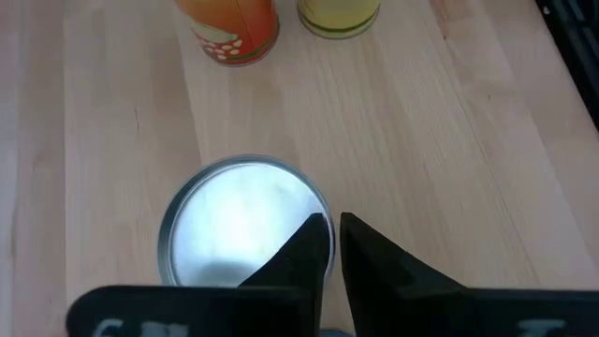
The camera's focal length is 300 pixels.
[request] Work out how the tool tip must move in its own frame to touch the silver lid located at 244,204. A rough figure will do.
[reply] 3cm to the left, 0cm up and 1cm forward in the hand's frame.
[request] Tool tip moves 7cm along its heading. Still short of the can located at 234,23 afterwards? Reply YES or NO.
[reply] YES.
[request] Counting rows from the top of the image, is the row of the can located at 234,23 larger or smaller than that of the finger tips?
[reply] The row number is smaller for the can located at 234,23.
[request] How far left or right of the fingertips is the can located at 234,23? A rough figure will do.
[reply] Roughly 6cm to the left.
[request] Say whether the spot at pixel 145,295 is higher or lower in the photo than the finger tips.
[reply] The spot at pixel 145,295 is lower in the photo.
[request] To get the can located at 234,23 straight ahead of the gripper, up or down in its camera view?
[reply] Up, in the camera frame.
